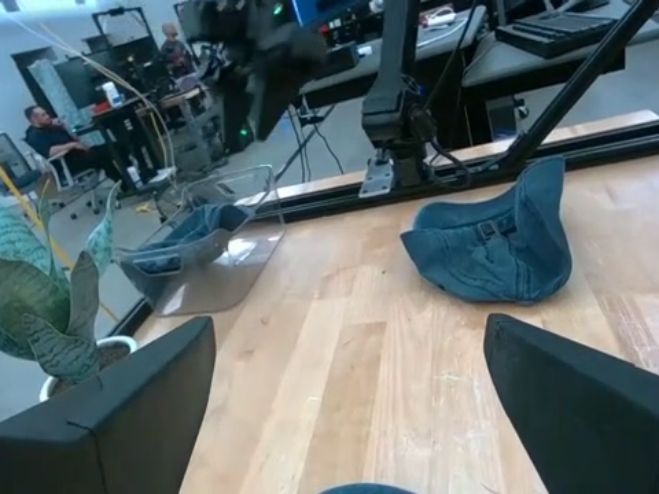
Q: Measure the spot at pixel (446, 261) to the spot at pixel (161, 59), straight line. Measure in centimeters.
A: 503.5
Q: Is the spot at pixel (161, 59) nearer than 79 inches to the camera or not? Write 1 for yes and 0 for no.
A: 0
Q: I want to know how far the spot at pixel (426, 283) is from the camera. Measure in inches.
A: 19.5
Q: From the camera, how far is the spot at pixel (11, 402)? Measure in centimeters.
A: 203.7
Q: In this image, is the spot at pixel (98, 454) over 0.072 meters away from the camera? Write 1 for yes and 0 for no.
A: 0
